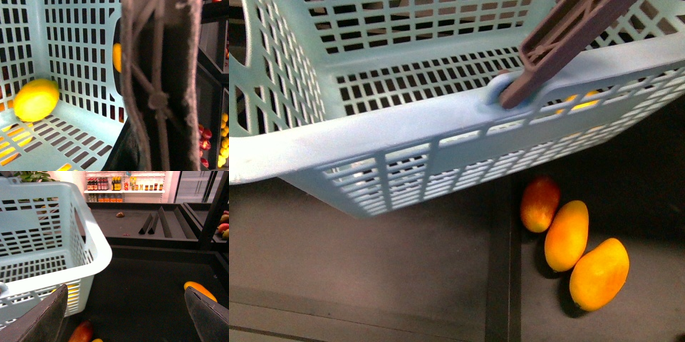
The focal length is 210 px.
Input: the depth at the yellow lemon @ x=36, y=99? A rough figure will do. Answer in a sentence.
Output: The range from the camera to the yellow lemon @ x=36, y=99 is 0.31 m.
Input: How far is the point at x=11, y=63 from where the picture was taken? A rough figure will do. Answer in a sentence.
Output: Relative to the camera, the point at x=11, y=63 sits at a depth of 0.31 m.
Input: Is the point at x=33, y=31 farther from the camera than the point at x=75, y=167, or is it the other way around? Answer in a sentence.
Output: For the point at x=33, y=31 versus the point at x=75, y=167, the deeper object is the point at x=33, y=31.
